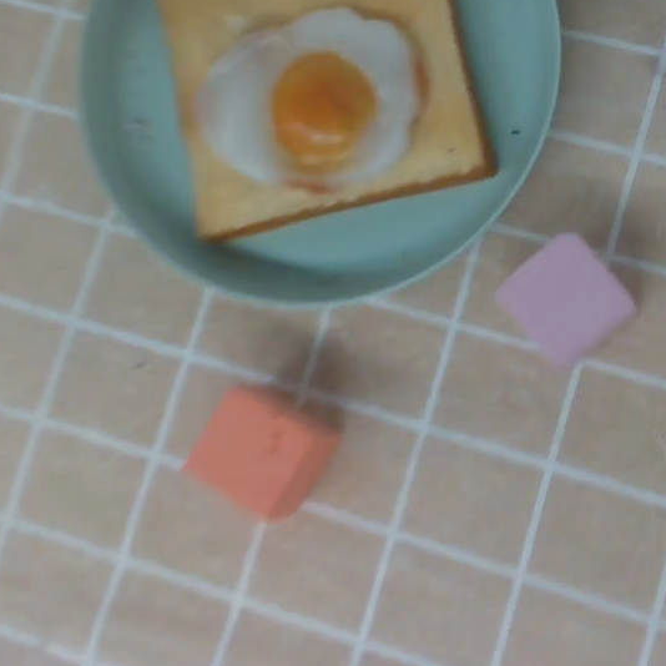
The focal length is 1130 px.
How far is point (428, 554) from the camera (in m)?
0.41
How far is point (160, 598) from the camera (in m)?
0.42
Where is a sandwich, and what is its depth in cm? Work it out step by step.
Pixel: (329, 111)
Edge pixels: (176, 88), (458, 30)
Size in pixels = √((458 − 176)² + (88 − 30)²) = 288 px
Actual size ≈ 11.1 cm
Depth = focal length × actual size / size in pixels = 1130 × 11.1 / 288 = 43.6 cm
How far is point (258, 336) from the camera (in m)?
0.43
